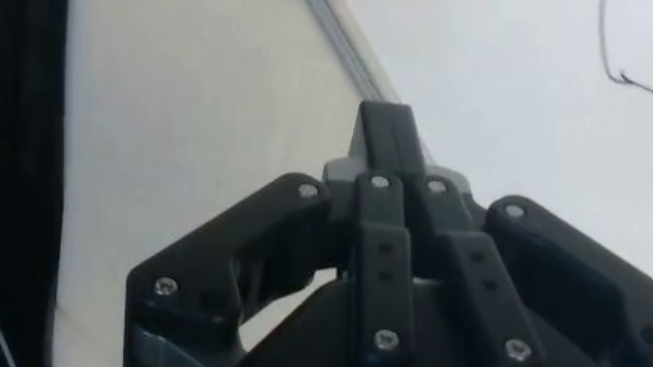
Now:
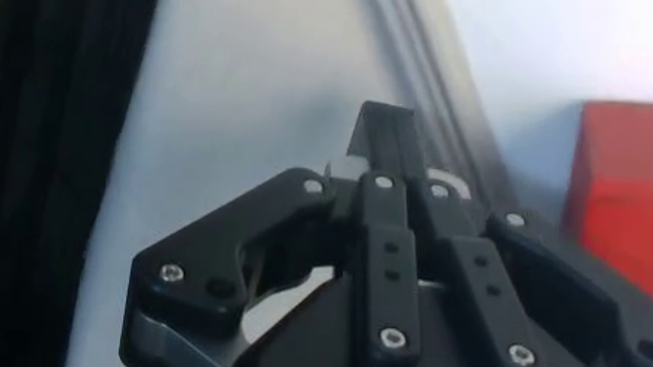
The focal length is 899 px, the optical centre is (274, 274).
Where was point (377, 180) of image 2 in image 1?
moved
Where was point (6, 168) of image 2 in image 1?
[23, 61]
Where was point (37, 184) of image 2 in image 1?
[51, 74]
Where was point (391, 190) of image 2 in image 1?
moved
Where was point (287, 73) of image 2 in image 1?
out of view
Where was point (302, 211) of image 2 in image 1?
moved
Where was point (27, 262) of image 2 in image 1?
[49, 145]
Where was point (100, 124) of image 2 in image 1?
hidden
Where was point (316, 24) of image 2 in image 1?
out of view
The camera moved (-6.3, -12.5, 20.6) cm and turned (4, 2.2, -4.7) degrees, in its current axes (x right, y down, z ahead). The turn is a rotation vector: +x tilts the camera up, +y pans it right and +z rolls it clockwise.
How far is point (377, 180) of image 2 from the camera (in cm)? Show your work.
Match in image 1: it moved, so can't triangulate
Depth by eye ≈ 19.5 cm
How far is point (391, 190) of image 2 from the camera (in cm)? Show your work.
Match in image 1: it moved, so can't triangulate
Depth by eye ≈ 19.1 cm
